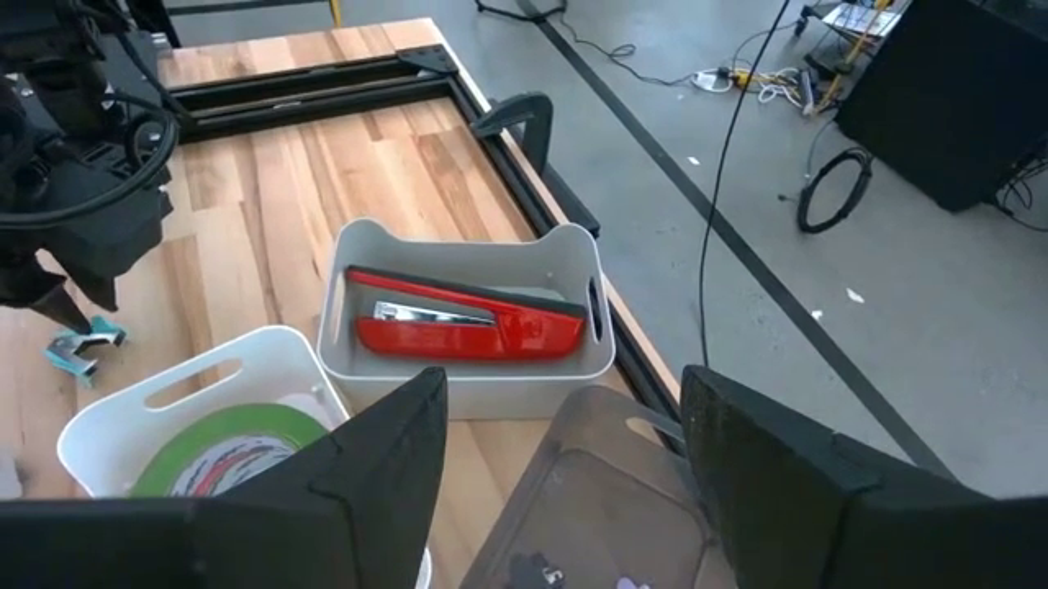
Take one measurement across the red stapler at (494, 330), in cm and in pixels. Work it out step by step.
Actual size ≈ 15.7 cm
Edges: (374, 310), (578, 344)
Size in the image = sqrt((578 - 374)^2 + (344 - 310)^2) = 207 px
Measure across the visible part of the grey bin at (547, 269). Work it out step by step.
Actual size ≈ 14.2 cm
Edges: (464, 418), (469, 243)
Size in the image = sqrt((469 - 464)^2 + (418 - 243)^2) = 175 px
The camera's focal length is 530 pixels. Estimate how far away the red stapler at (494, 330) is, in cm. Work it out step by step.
Depth = focal length * actual size / size in the image = 530 * 15.7 / 207 = 40.2 cm
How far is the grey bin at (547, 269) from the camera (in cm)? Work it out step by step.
Depth = focal length * actual size / size in the image = 530 * 14.2 / 175 = 43.0 cm
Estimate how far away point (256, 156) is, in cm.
54.6
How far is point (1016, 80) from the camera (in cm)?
164.1
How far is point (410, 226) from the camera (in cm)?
50.9
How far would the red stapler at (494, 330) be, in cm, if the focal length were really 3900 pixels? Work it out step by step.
Depth = focal length * actual size / size in the image = 3900 * 15.7 / 207 = 295.8 cm
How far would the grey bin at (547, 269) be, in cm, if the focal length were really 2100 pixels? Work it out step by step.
Depth = focal length * actual size / size in the image = 2100 * 14.2 / 175 = 170.4 cm
